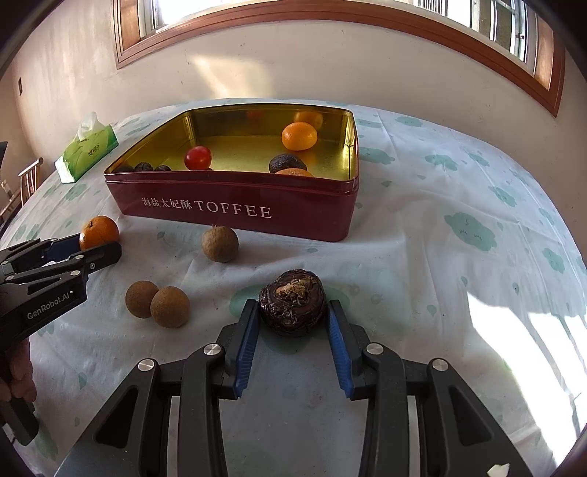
- The red tomato at (x=198, y=158) stays put; if you carried the large orange at (x=298, y=136) there, would you move it right or left across the image?
- left
- What 3D move in camera directions (left/right, up/down, forward/back) takes the red tomato at (x=198, y=158) to the position of the dark wrinkled fruit at (x=292, y=303)? Give it in millimetres. No need to be exact.
- 99 mm to the right, 122 mm down and 102 mm back
- Is the dark wrinkled fruit at (x=292, y=303) a place that the large orange at (x=298, y=136) reaches by moving closer to the camera or farther from the camera?
- closer
- Is the measured width of the dark wrinkled fruit at (x=292, y=303) below 60 mm? Reply YES or NO.
- YES
- When the dark wrinkled fruit at (x=292, y=303) is moved to the large orange at (x=298, y=136), is the motion up or down in the image?
- up
